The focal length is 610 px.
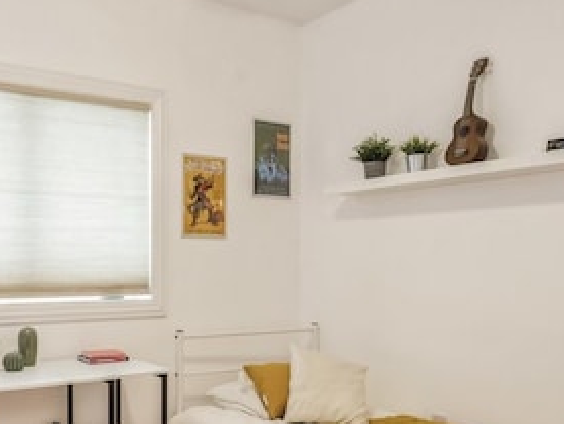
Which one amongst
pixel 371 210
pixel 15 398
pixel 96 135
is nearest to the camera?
pixel 15 398

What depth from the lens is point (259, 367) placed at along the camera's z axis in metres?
3.08

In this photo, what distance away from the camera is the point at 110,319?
3.03 meters

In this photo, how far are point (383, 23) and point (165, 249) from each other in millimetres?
1759

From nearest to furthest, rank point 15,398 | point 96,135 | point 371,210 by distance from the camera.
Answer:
point 15,398 < point 96,135 < point 371,210

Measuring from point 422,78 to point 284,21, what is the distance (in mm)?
1000

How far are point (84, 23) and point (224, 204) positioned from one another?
1.26 metres

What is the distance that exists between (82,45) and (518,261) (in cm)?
233

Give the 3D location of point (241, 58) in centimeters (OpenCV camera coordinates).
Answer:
(-27, -91, 378)

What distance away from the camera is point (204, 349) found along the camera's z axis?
3.43 m

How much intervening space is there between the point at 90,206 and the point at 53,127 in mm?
439

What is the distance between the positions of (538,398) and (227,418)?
54.4 inches

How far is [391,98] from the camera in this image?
12.1ft

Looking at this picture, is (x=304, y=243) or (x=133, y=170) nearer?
(x=133, y=170)

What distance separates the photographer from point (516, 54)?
321 cm

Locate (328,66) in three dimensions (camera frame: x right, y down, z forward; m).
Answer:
(0.24, -0.88, 4.01)

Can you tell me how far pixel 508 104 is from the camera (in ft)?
10.6

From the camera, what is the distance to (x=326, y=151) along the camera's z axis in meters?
3.97

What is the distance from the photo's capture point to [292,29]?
4115 millimetres

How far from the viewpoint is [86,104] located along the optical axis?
3.07 meters

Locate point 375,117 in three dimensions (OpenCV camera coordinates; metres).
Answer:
(0.49, -0.52, 3.76)

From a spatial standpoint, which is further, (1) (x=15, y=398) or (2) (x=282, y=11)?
(2) (x=282, y=11)

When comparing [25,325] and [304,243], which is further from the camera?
[304,243]
